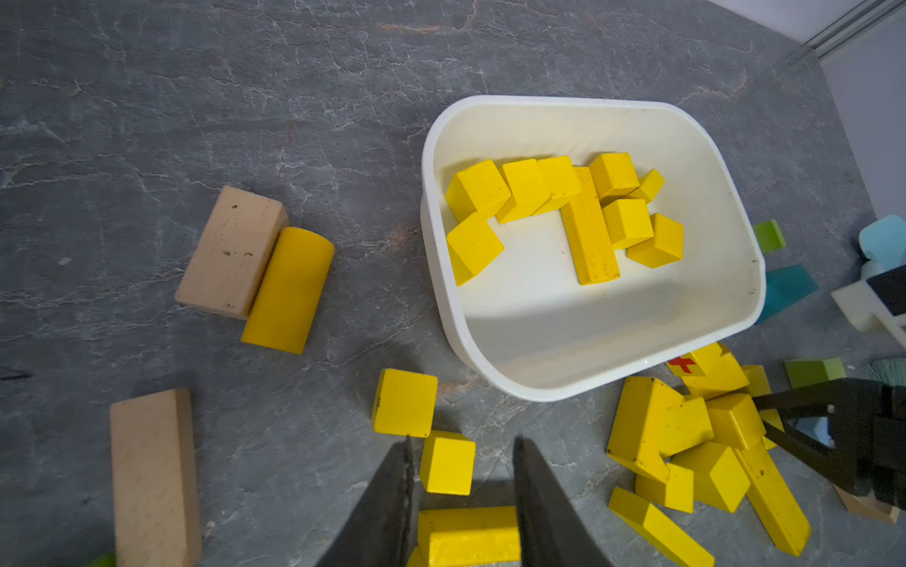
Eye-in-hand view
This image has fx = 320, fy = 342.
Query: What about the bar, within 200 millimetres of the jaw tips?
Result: Yes.
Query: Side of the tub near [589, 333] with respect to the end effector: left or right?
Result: Right.
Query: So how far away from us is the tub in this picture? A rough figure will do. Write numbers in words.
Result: Two hundred fifty millimetres.
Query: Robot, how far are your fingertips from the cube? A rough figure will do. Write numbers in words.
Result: Eighty-nine millimetres.
